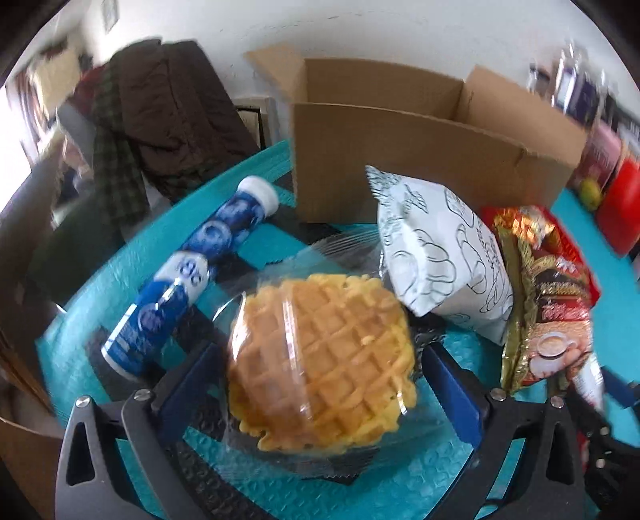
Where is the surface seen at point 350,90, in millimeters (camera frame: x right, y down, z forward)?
(42, -241, 263)

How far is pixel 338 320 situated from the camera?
3.74 inches

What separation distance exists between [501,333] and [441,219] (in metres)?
0.079

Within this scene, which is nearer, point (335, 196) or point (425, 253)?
point (425, 253)

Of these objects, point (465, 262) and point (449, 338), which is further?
point (449, 338)

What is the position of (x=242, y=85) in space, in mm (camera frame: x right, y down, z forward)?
(-264, -633, 636)

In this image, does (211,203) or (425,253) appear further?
(211,203)

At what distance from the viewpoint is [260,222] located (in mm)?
171

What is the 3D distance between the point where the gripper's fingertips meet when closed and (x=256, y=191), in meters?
0.097

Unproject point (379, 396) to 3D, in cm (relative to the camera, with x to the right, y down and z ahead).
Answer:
(2.2, 4.7, 8.1)

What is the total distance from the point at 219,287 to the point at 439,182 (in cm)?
14.8

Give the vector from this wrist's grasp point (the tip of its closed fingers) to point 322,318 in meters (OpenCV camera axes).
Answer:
(0.002, -0.016, -0.035)

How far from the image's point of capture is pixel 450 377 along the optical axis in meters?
0.077

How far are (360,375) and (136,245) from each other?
0.180 metres

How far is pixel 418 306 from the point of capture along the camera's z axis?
0.244 ft

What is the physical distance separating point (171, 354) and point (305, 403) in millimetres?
86

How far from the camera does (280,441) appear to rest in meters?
0.077

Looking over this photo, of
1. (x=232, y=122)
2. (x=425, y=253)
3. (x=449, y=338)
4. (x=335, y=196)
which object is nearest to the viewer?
(x=425, y=253)

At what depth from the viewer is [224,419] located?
9.8 centimetres

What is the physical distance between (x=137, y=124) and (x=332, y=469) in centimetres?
65.2

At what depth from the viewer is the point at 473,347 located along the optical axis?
118 millimetres

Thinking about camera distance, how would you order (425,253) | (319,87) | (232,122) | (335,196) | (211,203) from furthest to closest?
(232,122)
(319,87)
(211,203)
(335,196)
(425,253)

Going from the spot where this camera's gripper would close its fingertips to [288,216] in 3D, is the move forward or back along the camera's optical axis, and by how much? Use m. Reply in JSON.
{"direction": "forward", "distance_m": 0.044}

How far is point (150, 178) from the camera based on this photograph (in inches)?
18.77

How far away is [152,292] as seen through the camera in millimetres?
105

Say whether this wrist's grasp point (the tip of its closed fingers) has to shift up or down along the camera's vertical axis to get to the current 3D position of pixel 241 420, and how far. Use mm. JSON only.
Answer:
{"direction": "down", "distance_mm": 26}

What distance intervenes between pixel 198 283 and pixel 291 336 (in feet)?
0.212
